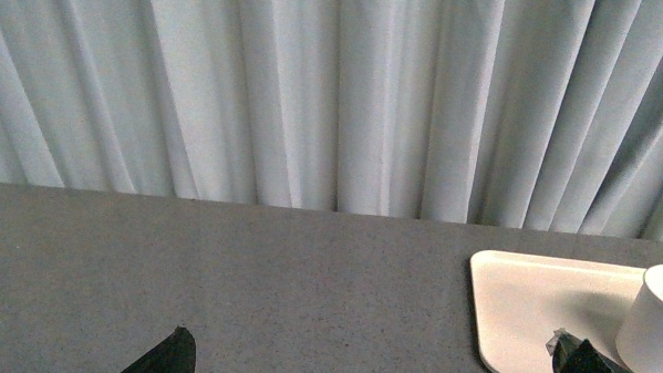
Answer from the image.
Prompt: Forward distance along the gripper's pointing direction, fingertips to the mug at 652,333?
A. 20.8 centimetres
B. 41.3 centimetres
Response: A. 20.8 centimetres

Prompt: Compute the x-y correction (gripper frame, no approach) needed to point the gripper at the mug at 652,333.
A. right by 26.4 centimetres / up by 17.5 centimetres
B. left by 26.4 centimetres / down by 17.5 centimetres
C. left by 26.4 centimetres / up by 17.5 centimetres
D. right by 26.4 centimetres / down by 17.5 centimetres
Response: D. right by 26.4 centimetres / down by 17.5 centimetres

